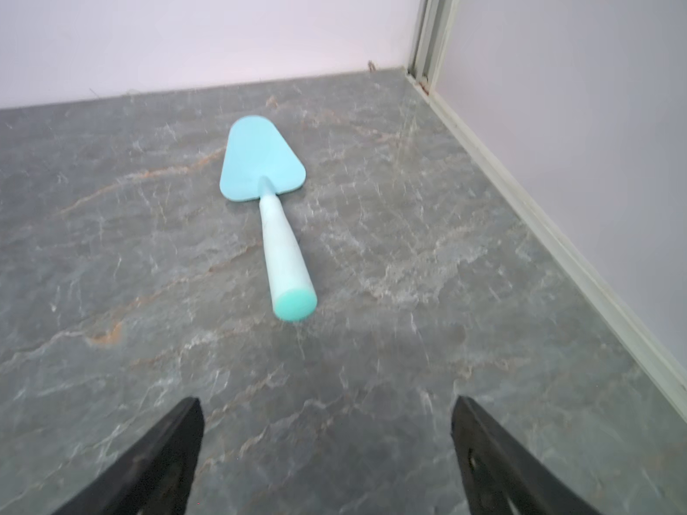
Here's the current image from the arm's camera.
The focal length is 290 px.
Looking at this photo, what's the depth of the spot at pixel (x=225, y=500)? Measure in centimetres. 13.5 centimetres
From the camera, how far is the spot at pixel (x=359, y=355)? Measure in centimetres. 17.8 centimetres
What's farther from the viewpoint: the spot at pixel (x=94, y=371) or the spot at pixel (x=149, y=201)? the spot at pixel (x=149, y=201)
